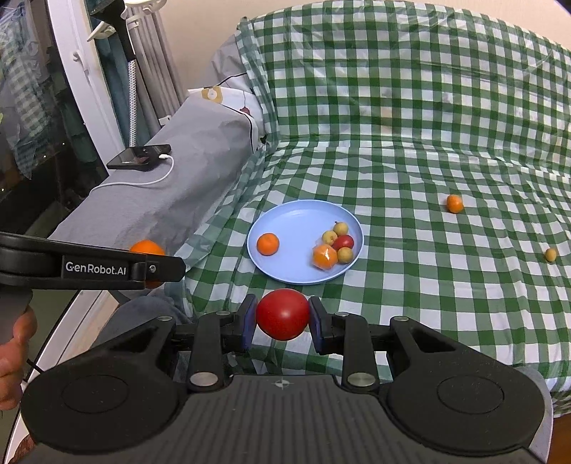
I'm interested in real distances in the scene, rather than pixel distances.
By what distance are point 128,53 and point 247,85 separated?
422 mm

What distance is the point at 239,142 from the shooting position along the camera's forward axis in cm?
63.3

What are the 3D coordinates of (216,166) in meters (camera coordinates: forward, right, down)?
(0.554, -0.144, -0.155)

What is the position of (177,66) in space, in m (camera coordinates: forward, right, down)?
(0.928, -0.459, -0.753)

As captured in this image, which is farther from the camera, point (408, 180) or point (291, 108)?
point (291, 108)

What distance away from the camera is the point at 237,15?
0.718m

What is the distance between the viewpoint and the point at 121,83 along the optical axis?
0.731 meters

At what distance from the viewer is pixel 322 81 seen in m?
0.644

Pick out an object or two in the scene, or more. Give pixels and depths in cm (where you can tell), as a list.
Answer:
- glass door [43,107]
- blue plate [300,218]: 50.2 cm
- red tomato [283,314]: 12.5 cm

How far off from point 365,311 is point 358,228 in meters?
0.148

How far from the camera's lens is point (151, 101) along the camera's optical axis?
0.847m

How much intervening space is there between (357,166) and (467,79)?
1.403 feet

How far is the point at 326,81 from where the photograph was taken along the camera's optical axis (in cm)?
64.1

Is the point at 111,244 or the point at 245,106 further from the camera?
the point at 245,106

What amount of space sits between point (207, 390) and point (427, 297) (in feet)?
1.233

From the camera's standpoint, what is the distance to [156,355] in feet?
0.210

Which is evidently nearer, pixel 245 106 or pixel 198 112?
pixel 198 112

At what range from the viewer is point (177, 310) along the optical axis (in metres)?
0.369
